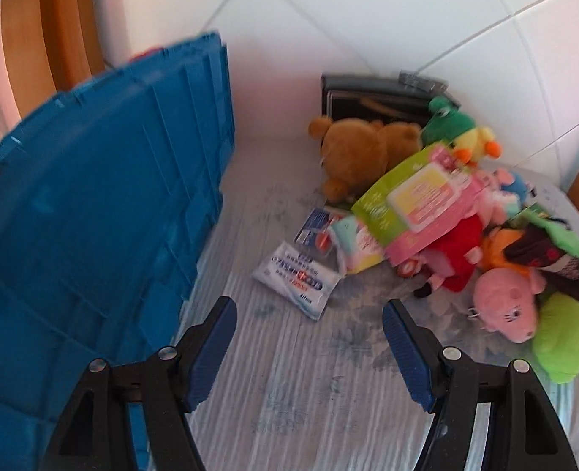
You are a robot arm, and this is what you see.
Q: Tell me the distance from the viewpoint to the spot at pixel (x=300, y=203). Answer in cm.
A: 48 cm
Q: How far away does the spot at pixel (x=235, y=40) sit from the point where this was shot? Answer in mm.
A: 461 mm
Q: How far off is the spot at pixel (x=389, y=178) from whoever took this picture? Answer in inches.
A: 13 in
